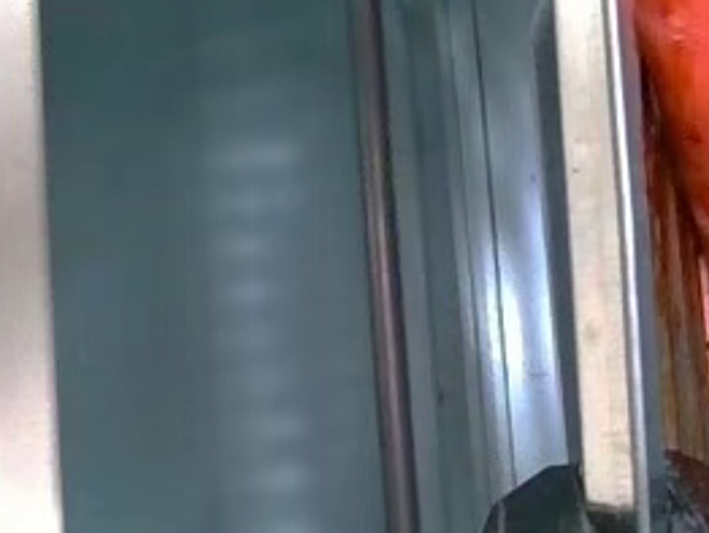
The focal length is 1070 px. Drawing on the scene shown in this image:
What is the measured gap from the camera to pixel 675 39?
93 mm

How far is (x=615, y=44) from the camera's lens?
8.3 centimetres

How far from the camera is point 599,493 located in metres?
0.076

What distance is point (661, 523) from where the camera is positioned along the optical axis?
0.244 feet

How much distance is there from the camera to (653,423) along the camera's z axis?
7.7 centimetres

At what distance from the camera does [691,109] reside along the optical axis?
10.1 centimetres

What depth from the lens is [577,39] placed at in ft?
0.276

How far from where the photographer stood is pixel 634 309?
0.078 m

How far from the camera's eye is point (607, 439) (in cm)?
7.7
